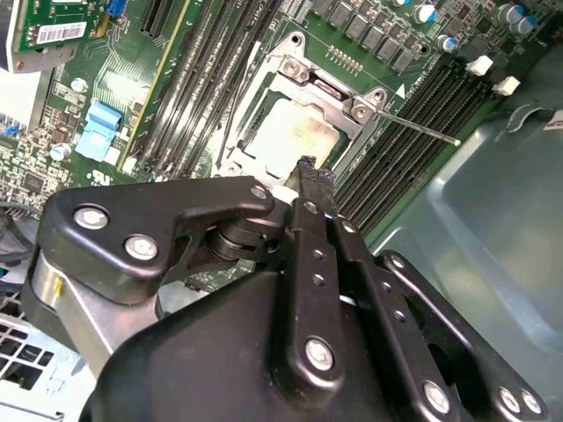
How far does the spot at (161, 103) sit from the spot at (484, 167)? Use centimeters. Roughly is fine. Best guess: 19 cm.
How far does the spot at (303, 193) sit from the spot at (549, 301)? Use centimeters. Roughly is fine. Best guess: 10 cm.
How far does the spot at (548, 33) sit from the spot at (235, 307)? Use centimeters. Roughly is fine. Best guess: 22 cm.
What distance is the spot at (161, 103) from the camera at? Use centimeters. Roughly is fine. 20 cm, roughly.
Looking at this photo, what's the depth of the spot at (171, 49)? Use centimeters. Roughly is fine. That's 16 cm.
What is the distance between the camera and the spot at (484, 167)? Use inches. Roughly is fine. Somewhere near 8 in.
